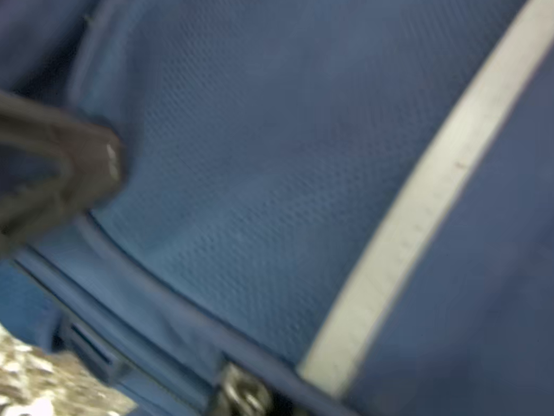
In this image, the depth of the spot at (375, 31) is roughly 8.6 centimeters.
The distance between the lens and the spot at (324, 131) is 8.5 centimeters.
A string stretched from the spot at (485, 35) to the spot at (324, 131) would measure 4.0 centimeters.
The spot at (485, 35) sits 7.8 centimeters from the camera.
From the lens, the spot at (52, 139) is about 8.2 centimeters away.
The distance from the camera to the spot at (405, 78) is 8.1 centimeters.
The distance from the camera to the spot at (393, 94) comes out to 8.1 centimeters.
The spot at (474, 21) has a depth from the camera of 8.0 centimeters.
